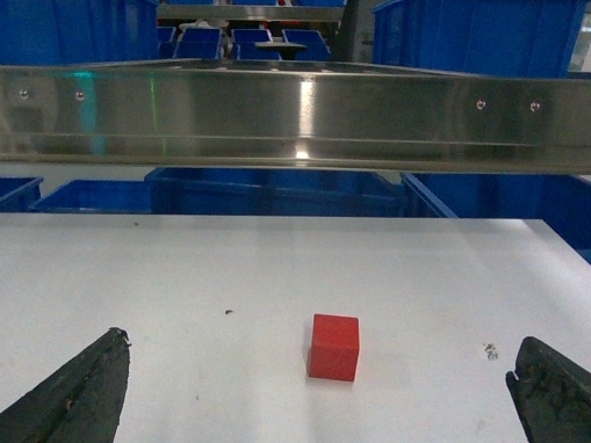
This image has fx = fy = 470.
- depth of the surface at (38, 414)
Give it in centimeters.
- That's 6.8 cm.
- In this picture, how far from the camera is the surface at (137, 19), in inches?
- 41.8 in, roughly.
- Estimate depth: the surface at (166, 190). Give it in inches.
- Looks like 32.6 in.
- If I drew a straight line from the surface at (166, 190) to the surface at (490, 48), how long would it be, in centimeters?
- 68.2 cm
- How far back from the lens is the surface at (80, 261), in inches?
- I'd say 18.5 in.
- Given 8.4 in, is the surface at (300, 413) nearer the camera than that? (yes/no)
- no
